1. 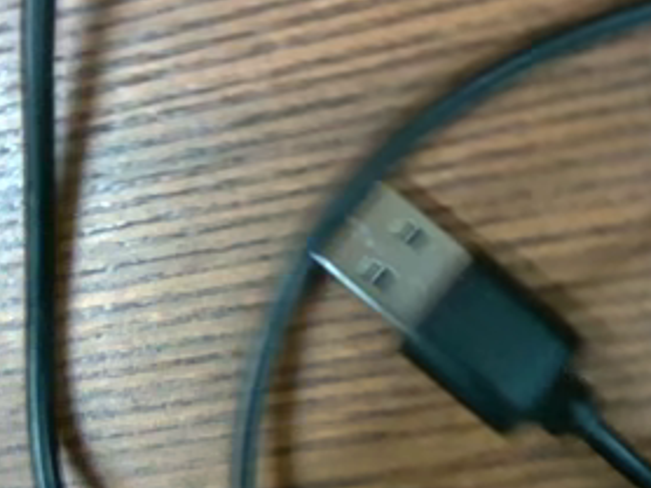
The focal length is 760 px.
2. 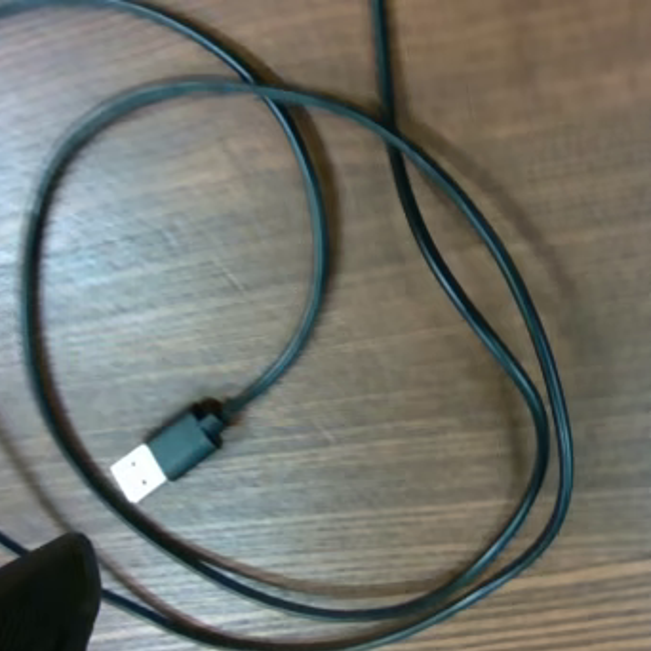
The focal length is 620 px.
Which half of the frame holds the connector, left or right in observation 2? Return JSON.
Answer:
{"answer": "left"}
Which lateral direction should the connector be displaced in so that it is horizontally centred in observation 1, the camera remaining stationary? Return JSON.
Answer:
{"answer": "left"}
